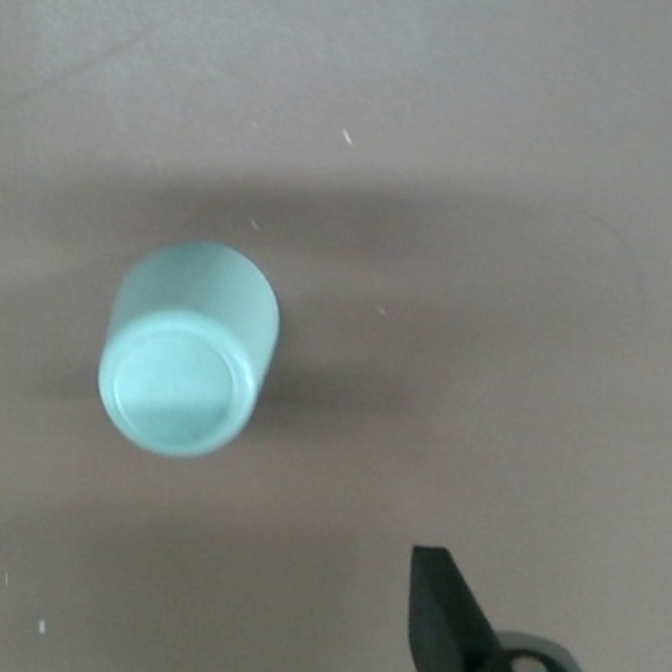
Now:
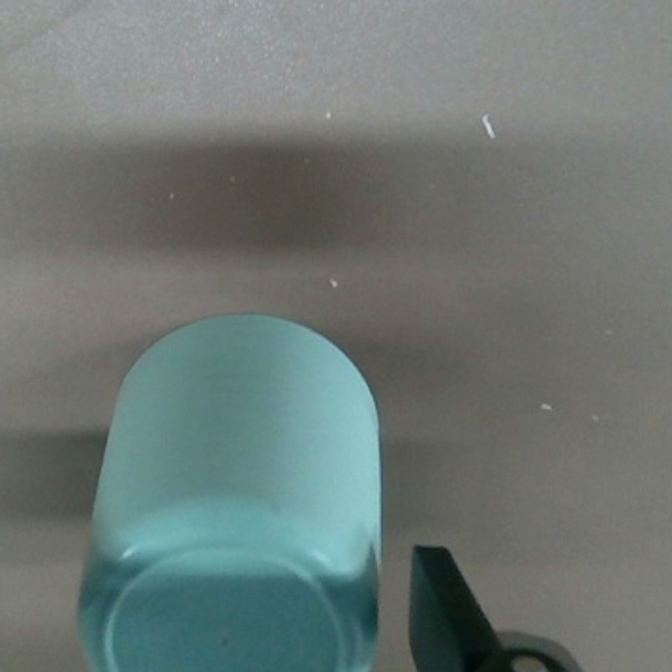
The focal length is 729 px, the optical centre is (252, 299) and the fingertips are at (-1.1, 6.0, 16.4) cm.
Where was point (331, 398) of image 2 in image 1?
[246, 286]
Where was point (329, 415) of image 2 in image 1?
[243, 292]
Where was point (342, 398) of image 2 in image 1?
[253, 288]
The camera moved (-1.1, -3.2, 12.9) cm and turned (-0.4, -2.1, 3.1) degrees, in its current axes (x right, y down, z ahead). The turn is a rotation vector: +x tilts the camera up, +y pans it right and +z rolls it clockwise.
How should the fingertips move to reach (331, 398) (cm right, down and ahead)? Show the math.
In image 1: (246, 286)
Lens distortion: small
With the camera's turn undone = (246, 286) rotated by (0.4, 2.1, -3.1) degrees = (272, 281)
Disparity in y = 281 - 398 = -117 px
Pixels from centre = 281 - 299 = -18 px
Depth = (focal length × move down - pixels from centre × move ahead) / disparity = (729 × (-3.2) - (-18) × 12.9) / (-117) = (-2332.8 - (-232.2)) / (-117) = -2100.6 / (-117) = 18.0 cm
Right of the camera = (x - centre x) × depth / focal length = (331 - 252) × 18.0 / 729 = 2.0 cm
Down from the camera = (y - centre y) × depth / focal length = (398 - 299) × 18.0 / 729 = 2.4 cm
Offset = (right, down, depth) - fingertips = (2.0, 2.4, 18.0) - (-1.1, 6.0, 16.4) = (3.1, -3.6, 1.6) cm
Between the fingers? no
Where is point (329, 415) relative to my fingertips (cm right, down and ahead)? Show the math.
In image 1: (243, 292)
Lens distortion: small
With the camera's turn undone = (243, 292) rotated by (0.4, 2.1, -3.1) degrees = (269, 287)
Disparity in y = 287 - 415 = -128 px
Pixels from centre = 287 - 299 = -12 px
Depth = (focal length × move down - pixels from centre × move ahead) / disparity = (729 × (-3.2) - (-12) × 12.9) / (-128) = (-2332.8 - (-154.8)) / (-128) = -2178 / (-128) = 17.0 cm
Right of the camera = (x - centre x) × depth / focal length = (329 - 252) × 17.0 / 729 = 1.8 cm
Down from the camera = (y - centre y) × depth / focal length = (415 - 299) × 17.0 / 729 = 2.7 cm
Offset = (right, down, depth) - fingertips = (1.8, 2.7, 17.0) - (-1.1, 6.0, 16.4) = (2.9, -3.3, 0.6) cm
Between the fingers? no
